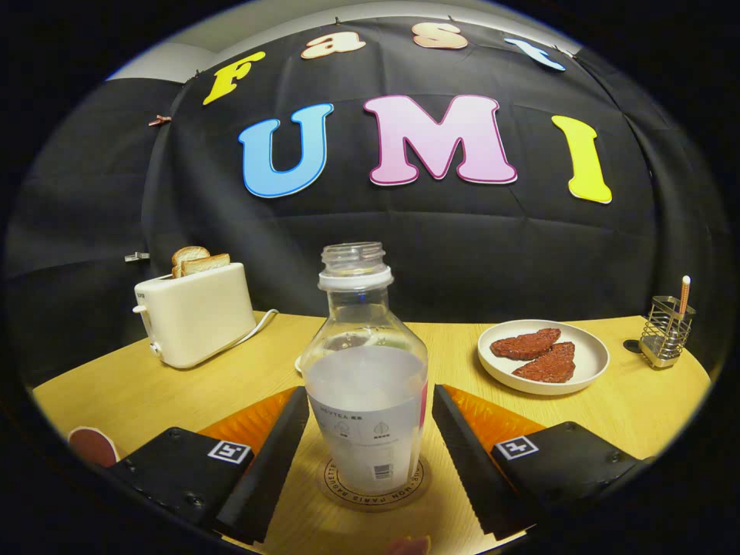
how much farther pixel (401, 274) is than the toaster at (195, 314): 9 inches
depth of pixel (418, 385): 4 inches
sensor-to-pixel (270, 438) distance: 3 inches
